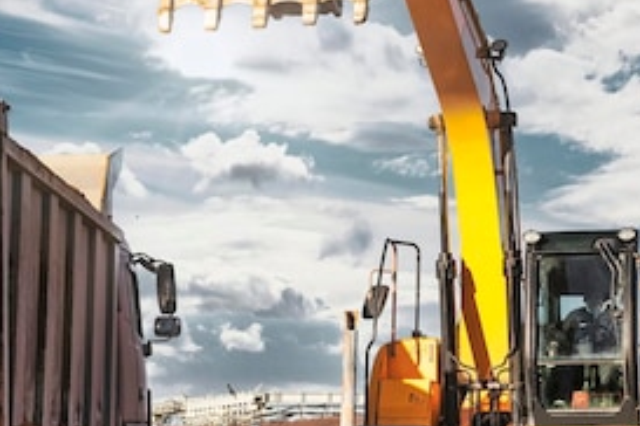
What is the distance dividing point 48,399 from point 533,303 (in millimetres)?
4473

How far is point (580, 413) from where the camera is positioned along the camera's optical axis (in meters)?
14.6

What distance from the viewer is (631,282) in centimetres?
1462

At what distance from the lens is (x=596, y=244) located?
14.9 meters

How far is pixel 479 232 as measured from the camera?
1574 centimetres

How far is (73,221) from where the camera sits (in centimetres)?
1336

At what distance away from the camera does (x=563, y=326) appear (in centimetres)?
1490

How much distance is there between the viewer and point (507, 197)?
15960 mm

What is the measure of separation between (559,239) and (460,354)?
1464 mm

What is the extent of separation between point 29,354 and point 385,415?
14.7 ft

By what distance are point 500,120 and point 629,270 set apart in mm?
2073

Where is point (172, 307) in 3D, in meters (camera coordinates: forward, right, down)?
(17.12, -1.41, 0.91)

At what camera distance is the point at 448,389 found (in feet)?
51.5

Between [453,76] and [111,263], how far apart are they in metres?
3.38

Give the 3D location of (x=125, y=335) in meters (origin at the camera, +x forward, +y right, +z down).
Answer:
(16.59, -1.79, 1.14)

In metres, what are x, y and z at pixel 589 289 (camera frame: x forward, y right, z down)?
(14.93, 2.29, 0.65)

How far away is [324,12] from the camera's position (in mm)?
12224

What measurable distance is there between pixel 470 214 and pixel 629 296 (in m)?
1.85
